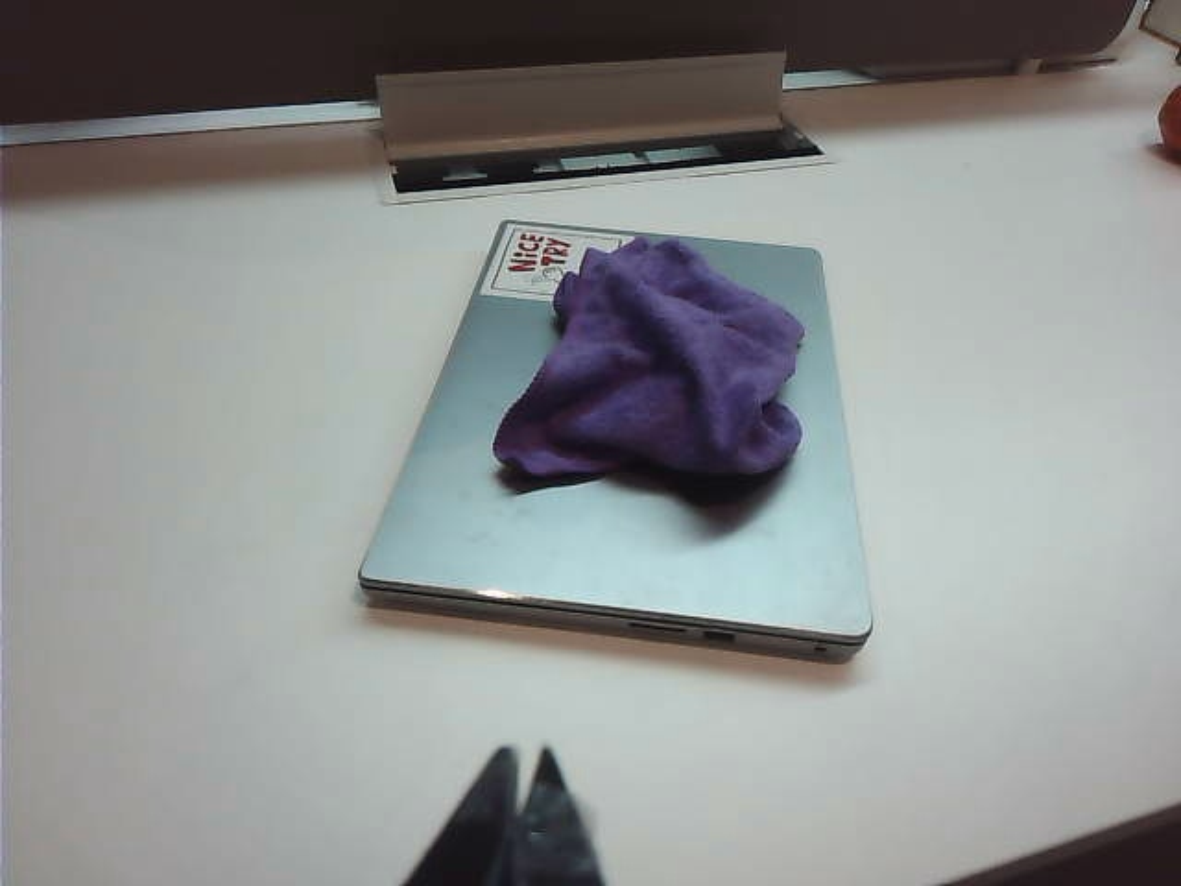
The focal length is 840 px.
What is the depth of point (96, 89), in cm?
69.8
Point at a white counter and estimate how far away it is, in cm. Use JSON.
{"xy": [205, 445], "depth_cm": 45.4}
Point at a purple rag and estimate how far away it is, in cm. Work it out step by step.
Position in the image: (663, 360)
Edges: (543, 361), (798, 356)
Size in pixels = sqrt((798 - 543)^2 + (361 - 356)^2) = 255 px
Actual size: about 13.8 cm
Distance from the camera = focal length * actual size / size in pixels = 840 * 13.8 / 255 = 45.5 cm
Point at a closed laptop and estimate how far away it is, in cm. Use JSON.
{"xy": [609, 526], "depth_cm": 39.8}
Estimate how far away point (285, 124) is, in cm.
76.7
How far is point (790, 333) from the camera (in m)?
0.47
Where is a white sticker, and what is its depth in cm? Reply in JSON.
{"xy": [537, 259], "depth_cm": 57.5}
